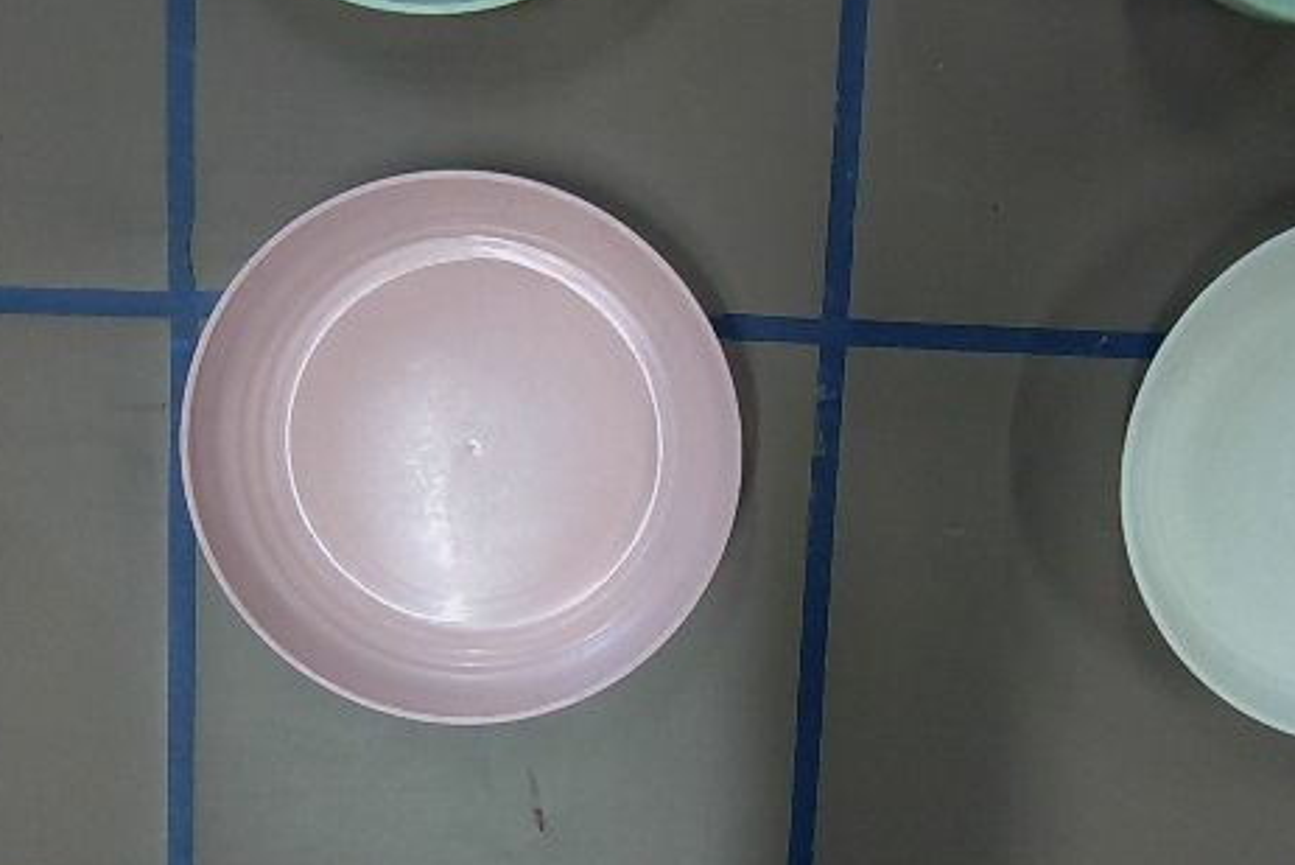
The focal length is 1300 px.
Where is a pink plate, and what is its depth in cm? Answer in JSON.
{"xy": [462, 418], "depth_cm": 49.3}
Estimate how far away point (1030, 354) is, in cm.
49.3
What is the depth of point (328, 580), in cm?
49.4
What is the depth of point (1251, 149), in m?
0.485
